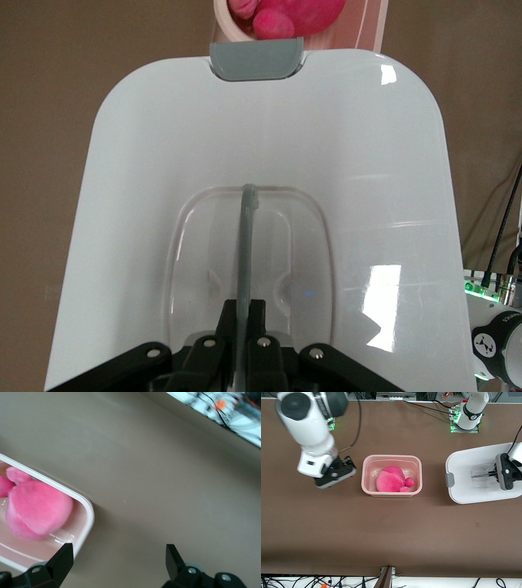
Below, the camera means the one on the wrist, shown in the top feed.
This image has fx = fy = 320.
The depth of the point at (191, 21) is 49 centimetres.
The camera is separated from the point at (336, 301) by 17 centimetres.
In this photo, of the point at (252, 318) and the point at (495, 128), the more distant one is the point at (495, 128).
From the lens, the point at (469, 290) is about 65 centimetres away.
